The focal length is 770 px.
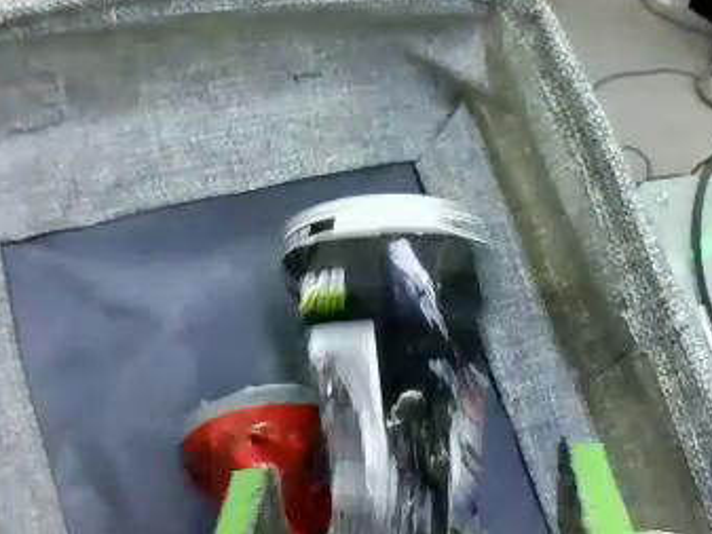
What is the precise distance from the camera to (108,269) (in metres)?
0.261

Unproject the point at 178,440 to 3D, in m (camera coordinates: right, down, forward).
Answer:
(-0.059, 0.057, 0.246)

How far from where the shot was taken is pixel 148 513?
0.769 ft

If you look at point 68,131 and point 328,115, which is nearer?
point 68,131

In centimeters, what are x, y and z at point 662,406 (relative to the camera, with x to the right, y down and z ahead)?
(9.6, 4.3, 22.4)

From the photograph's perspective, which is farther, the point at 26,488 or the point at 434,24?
the point at 434,24

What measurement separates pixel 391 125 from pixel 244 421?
0.459 feet

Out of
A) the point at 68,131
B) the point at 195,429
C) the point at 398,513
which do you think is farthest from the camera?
the point at 68,131

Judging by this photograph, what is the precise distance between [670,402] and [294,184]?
15.7 cm

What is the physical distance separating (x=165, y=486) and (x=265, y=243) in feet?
0.308

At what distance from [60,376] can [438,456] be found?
135 millimetres

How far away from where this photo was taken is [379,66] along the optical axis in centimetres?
28.5

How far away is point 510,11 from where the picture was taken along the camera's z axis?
0.860 ft

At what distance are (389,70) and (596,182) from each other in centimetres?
9.4

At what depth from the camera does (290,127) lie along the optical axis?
0.286 m

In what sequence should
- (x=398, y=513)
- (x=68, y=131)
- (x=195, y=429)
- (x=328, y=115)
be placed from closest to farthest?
(x=398, y=513), (x=195, y=429), (x=68, y=131), (x=328, y=115)

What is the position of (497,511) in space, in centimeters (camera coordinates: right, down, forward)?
(5.0, 8.7, 26.1)

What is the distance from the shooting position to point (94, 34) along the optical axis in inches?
8.95

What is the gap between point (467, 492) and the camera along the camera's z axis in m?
0.180

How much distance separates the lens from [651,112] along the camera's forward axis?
1.426m

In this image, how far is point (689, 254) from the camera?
0.488 m

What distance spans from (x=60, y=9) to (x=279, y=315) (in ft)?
0.421

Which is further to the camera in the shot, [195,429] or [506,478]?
[506,478]
